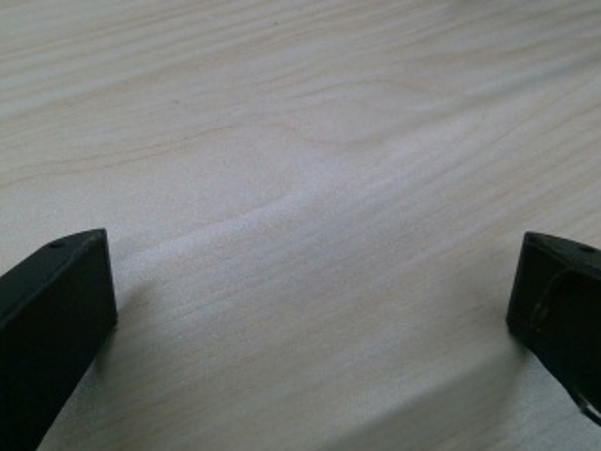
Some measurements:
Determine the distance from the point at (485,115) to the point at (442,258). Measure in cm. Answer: 5.2 centimetres
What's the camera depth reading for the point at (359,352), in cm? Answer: 9.6 centimetres
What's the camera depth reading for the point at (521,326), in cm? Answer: 9.7 centimetres
